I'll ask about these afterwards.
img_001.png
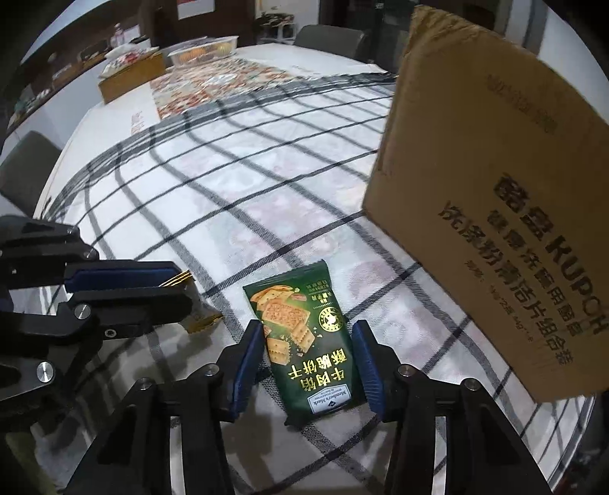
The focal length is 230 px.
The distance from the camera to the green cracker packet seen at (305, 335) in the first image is 116 millimeters.
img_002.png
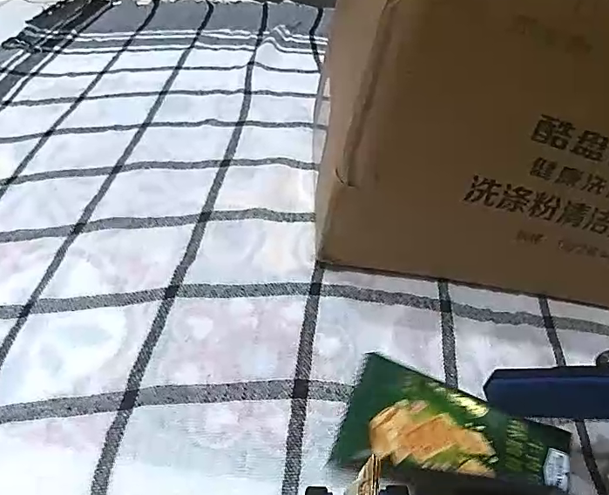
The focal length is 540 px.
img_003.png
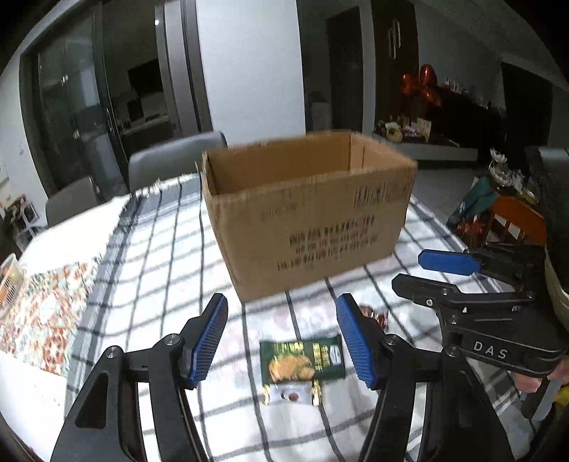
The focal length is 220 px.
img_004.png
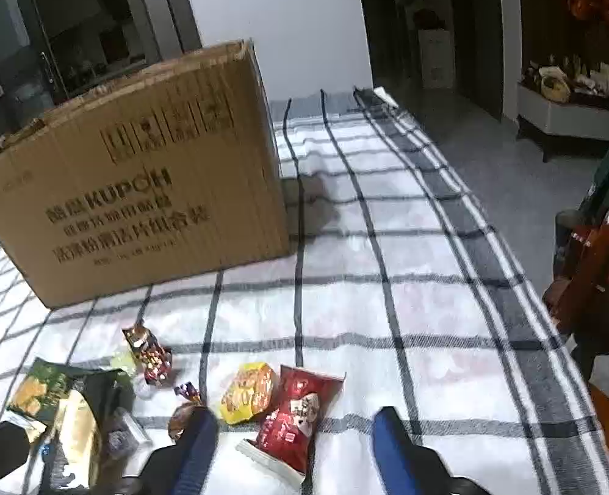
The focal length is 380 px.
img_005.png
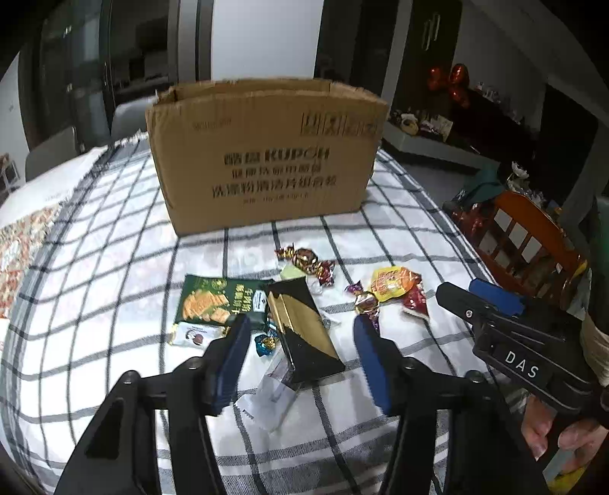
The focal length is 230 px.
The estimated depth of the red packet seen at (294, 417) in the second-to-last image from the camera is 160 millimeters.
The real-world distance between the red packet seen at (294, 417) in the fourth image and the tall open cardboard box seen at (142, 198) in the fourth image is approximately 172 millimeters.
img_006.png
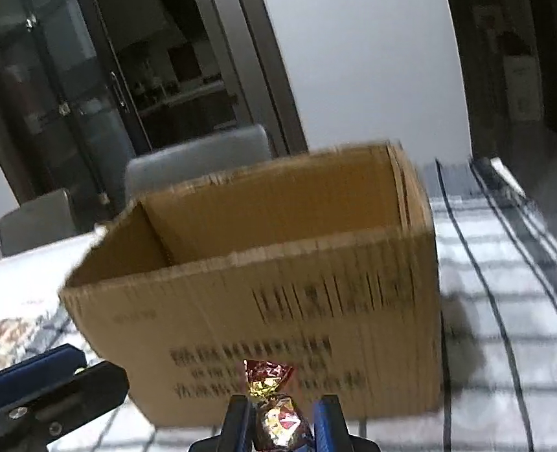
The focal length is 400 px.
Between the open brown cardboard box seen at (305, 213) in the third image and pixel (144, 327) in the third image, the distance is 260 millimeters.
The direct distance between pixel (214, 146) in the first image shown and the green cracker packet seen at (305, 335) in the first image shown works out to 219 millimeters.
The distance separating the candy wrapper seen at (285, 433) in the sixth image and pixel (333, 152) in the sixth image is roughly 243 millimeters.
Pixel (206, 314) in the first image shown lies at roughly 115 millimeters from the camera.
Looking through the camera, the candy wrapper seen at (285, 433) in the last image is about 104 millimeters away.
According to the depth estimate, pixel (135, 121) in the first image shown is 289 millimeters from the camera.
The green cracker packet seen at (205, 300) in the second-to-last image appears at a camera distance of 188 millimeters.
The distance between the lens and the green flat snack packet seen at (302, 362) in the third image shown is 197 millimeters.
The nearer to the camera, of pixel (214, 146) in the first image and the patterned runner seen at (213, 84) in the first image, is pixel (214, 146) in the first image.
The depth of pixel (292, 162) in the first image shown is 206 millimeters.
